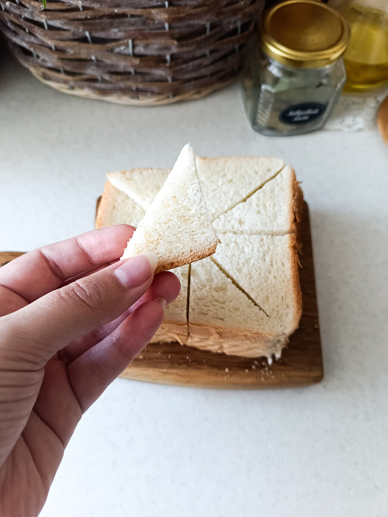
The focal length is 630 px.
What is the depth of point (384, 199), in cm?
47.5
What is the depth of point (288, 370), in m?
0.400
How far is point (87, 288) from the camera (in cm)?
30.3
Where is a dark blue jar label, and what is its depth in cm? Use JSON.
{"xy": [302, 113], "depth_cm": 46.6}
